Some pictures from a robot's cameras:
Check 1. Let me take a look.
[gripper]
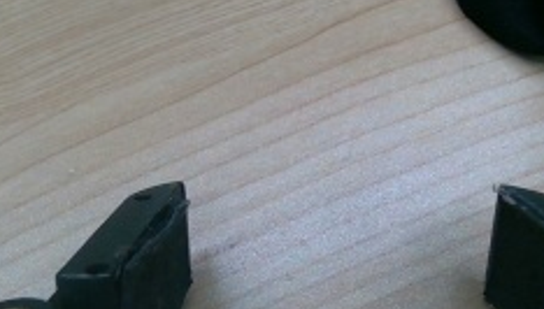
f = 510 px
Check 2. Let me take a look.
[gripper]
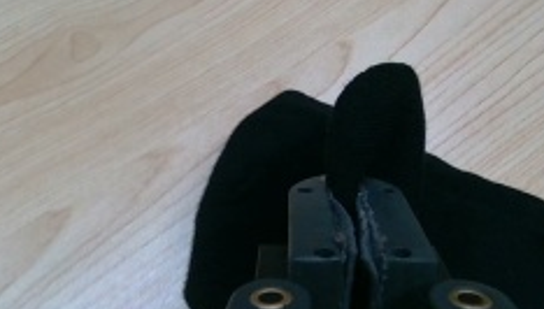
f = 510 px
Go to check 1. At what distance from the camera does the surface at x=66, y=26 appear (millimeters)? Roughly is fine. Approx. 150 mm
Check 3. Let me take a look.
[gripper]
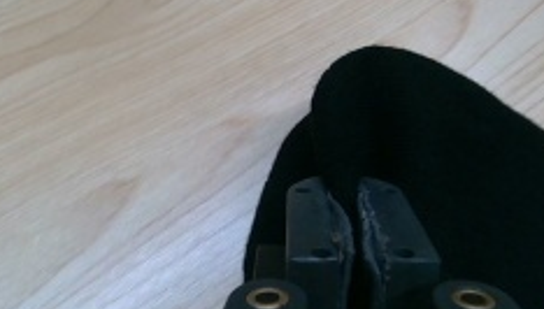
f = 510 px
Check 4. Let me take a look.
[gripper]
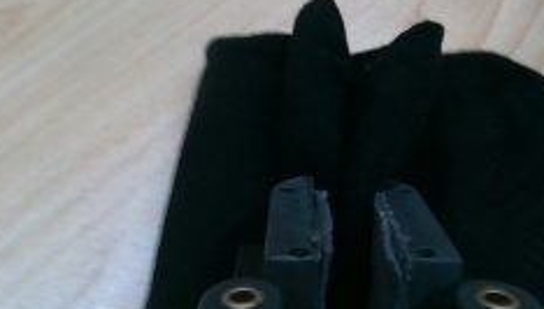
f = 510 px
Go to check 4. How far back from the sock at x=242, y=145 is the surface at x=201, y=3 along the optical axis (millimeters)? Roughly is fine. Approx. 48 mm
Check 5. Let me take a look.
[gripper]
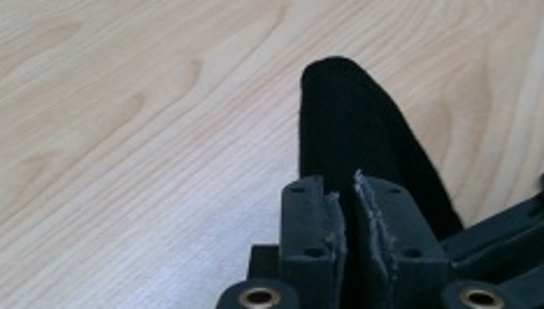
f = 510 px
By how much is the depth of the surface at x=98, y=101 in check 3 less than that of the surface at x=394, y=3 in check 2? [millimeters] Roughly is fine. 63 mm
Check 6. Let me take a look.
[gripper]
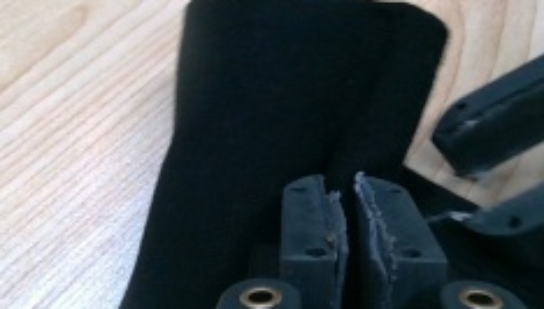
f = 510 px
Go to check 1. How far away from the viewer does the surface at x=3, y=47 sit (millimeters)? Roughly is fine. Approx. 146 mm
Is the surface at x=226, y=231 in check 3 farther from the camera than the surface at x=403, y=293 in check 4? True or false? True
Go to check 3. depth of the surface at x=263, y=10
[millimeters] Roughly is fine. Approx. 162 mm
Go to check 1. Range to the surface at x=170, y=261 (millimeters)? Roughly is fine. Approx. 81 mm
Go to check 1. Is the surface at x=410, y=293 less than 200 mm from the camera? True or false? True
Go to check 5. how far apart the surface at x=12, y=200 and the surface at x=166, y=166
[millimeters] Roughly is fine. Approx. 56 mm
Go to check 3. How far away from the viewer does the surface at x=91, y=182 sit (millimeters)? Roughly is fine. Approx. 133 mm
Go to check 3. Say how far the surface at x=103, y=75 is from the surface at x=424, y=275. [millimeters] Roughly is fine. Approx. 112 mm
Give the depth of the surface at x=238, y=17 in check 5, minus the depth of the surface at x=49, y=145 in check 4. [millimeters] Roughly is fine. 120 mm
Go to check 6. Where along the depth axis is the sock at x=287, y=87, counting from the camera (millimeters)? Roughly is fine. Approx. 96 mm
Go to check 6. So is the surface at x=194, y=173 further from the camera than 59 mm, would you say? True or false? True
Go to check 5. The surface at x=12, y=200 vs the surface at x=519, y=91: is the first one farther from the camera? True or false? False
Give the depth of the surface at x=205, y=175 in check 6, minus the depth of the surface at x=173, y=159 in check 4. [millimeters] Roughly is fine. -46 mm
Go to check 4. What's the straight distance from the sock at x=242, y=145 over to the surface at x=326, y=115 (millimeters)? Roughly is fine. Approx. 28 mm
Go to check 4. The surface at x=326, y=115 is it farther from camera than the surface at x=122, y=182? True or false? False
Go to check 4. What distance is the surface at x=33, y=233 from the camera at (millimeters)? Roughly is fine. Approx. 133 mm
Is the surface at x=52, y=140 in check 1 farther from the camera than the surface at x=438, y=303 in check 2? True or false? True
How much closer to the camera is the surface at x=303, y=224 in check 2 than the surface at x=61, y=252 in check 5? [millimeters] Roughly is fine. 81 mm
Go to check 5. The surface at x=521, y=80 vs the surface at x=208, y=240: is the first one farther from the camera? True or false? True
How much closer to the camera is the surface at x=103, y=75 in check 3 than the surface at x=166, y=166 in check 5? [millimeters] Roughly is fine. 49 mm
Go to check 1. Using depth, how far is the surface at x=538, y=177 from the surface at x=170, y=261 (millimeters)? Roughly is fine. Approx. 88 mm
